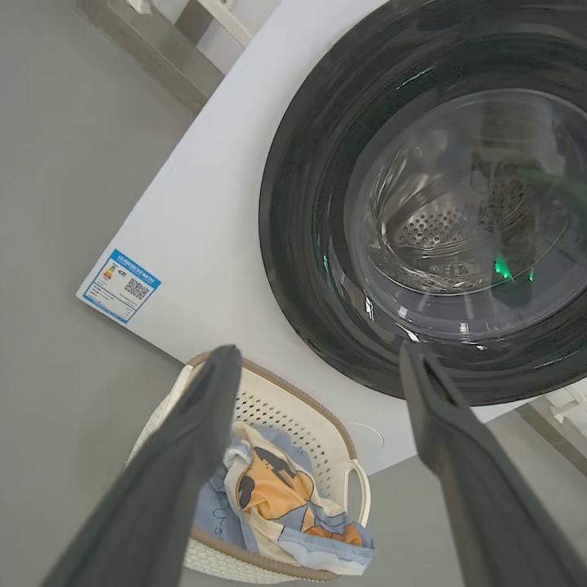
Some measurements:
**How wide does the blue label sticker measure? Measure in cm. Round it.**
7cm

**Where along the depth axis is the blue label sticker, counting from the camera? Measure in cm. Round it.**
51cm

